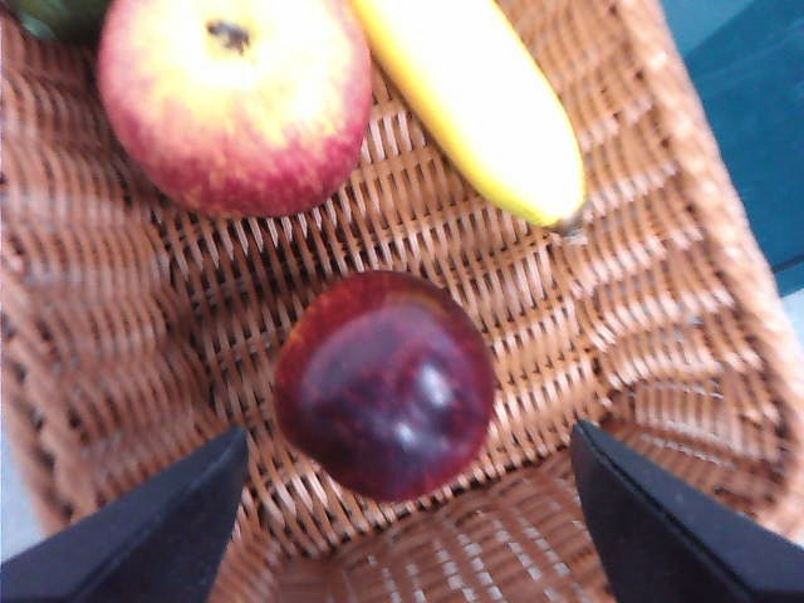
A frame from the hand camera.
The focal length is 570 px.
Quick one: tapping the dark maroon plum to move it nearer the red-yellow apple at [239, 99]. right or left side, as seen in the image?
(A) left (B) right

B

After trading the spots of the dark maroon plum and the red-yellow apple, which way would the red-yellow apple have moved in the picture, right or left?
(A) left (B) right

B

To blur out the part of the wicker basket at [148, 313] for privacy, which half of the image can stay sharp, left or right?
(A) left (B) right

B

